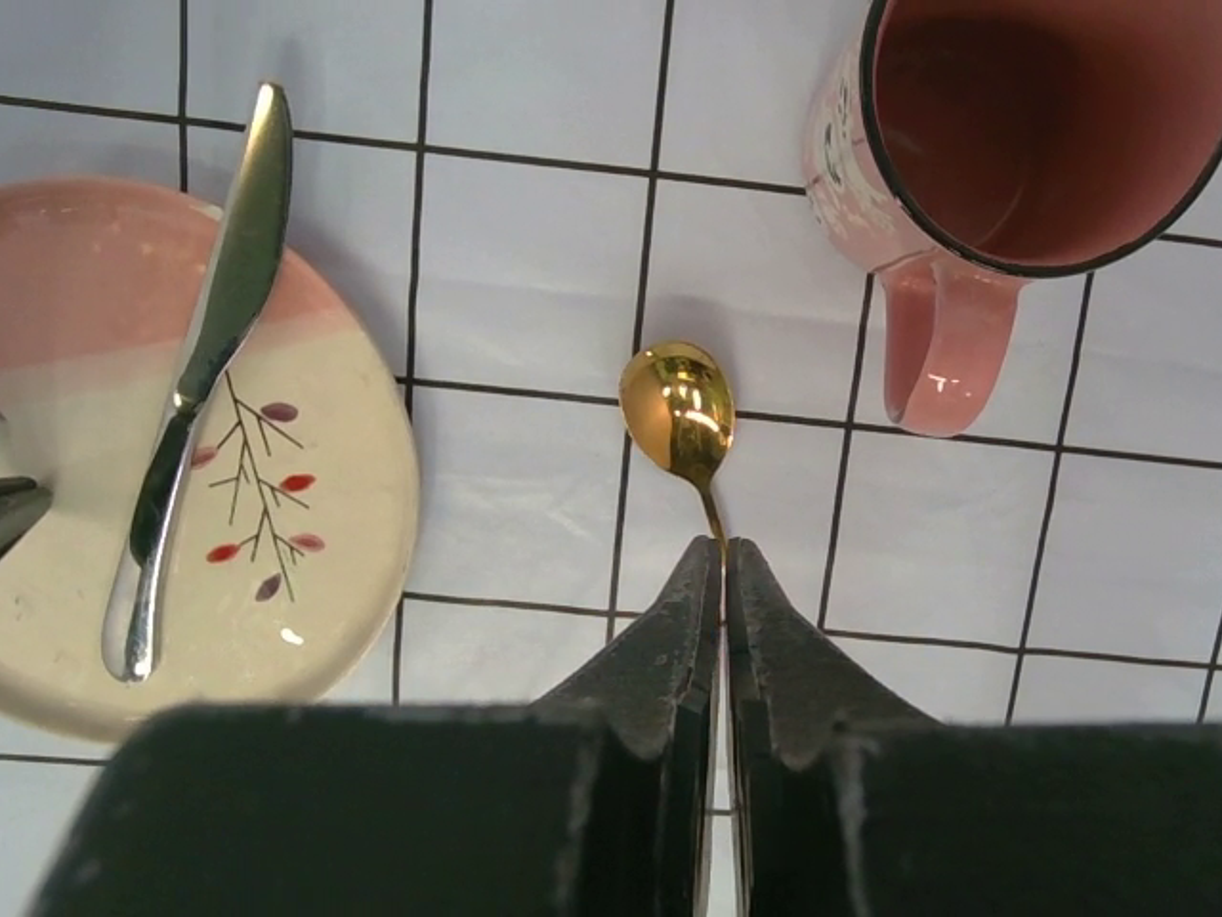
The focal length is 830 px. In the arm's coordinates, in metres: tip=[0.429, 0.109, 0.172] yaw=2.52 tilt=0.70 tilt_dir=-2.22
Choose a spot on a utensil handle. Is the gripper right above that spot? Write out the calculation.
Utensil handle: pixel (138, 581)
Spot straight below the gripper: (714, 429)
Offset right in the image ≈ -0.215 m
Offset up in the image ≈ -0.058 m
Image right, in the arm's axes = (cos(yaw), sin(yaw)) = (cos(2.52), sin(2.52)) = (-0.813, 0.582)
Image up, in the arm's axes = (-sin(yaw), cos(yaw)) = (-0.582, -0.813)
Move = offset right * image right + offset up * image up = -0.215 * (-0.813, 0.582) + (-0.058) * (-0.582, -0.813) = (0.209, -0.078) m
Target = tip + move = (0.429, 0.109) + (0.209, -0.078) = (0.638, 0.031) m
Distance to move = sqrt(0.209^2 + (-0.078)^2) = 0.223 m
Lined up (within 0.02 m)? 0.223 >= 0.02, so no
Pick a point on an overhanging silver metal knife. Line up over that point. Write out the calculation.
Overhanging silver metal knife: pixel (245, 258)
Spot straight below the gripper: (714, 429)
Offset right in the image ≈ -0.160 m
Offset up in the image ≈ 0.059 m
Image right, in the arm's axes = (cos(yaw), sin(yaw)) = (cos(2.52), sin(2.52)) = (-0.813, 0.582)
Image up, in the arm's axes = (-sin(yaw), cos(yaw)) = (-0.582, -0.813)
Move = offset right * image right + offset up * image up = -0.160 * (-0.813, 0.582) + 0.059 * (-0.582, -0.813) = (0.096, -0.141) m
Target = tip + move = (0.429, 0.109) + (0.096, -0.141) = (0.525, -0.032) m
Distance to move = sqrt(0.096^2 + (-0.141)^2) = 0.171 m
Lined up already (within 0.02 m)? 0.171 >= 0.02, so no
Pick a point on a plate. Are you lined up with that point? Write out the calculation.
Plate: pixel (65, 258)
Spot straight below the gripper: (714, 429)
Offset right in the image ≈ -0.225 m
Offset up in the image ≈ 0.059 m
Image right, in the arm's axes = (cos(yaw), sin(yaw)) = (cos(2.52), sin(2.52)) = (-0.813, 0.582)
Image up, in the arm's axes = (-sin(yaw), cos(yaw)) = (-0.582, -0.813)
Move = offset right * image right + offset up * image up = -0.225 * (-0.813, 0.582) + 0.059 * (-0.582, -0.813) = (0.149, -0.179) m
Target = tip + move = (0.429, 0.109) + (0.149, -0.179) = (0.578, -0.070) m
Distance to move = sqrt(0.149^2 + (-0.179)^2) = 0.233 m
Lined up (within 0.02 m)? 0.233 >= 0.02, so no
